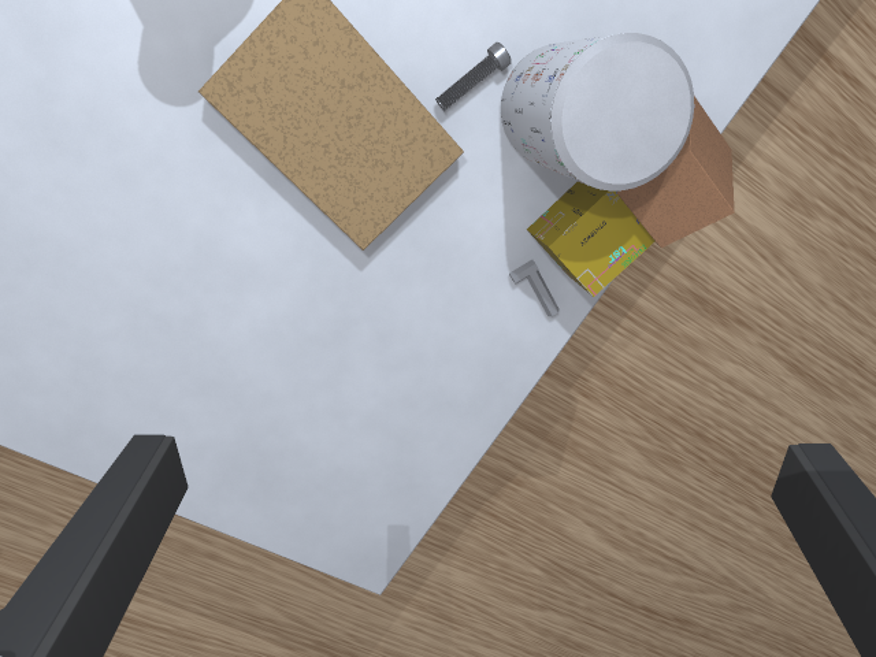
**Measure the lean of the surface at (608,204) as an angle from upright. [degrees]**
89

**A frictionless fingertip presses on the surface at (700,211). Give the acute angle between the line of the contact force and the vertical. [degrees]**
35

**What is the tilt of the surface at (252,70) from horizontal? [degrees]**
0

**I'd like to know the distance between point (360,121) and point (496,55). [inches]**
3.6

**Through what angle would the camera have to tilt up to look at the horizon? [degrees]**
67

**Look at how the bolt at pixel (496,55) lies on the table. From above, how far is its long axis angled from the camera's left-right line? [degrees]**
37

